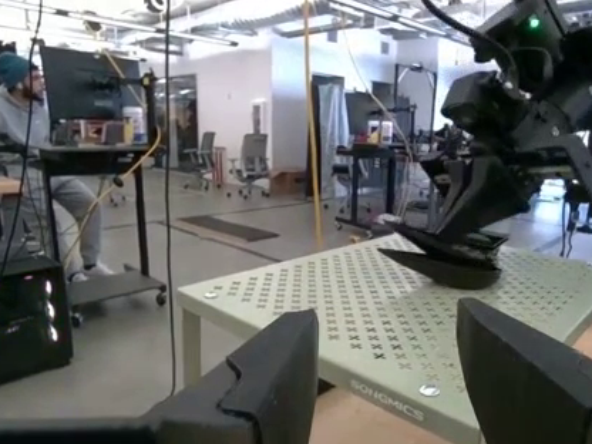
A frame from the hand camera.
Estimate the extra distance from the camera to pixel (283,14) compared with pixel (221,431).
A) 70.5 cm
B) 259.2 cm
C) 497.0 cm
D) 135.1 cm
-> C) 497.0 cm
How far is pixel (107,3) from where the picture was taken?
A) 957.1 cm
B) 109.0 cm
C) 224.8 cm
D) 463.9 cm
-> D) 463.9 cm
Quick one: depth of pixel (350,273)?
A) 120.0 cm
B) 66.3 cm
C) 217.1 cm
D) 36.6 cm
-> D) 36.6 cm
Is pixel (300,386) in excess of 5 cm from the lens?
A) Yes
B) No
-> A) Yes
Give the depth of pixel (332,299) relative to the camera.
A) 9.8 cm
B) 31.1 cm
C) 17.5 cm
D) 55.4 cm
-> B) 31.1 cm
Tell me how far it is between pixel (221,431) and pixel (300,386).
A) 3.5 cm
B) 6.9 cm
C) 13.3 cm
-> A) 3.5 cm
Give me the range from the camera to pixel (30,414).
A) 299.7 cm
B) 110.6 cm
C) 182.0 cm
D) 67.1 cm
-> C) 182.0 cm
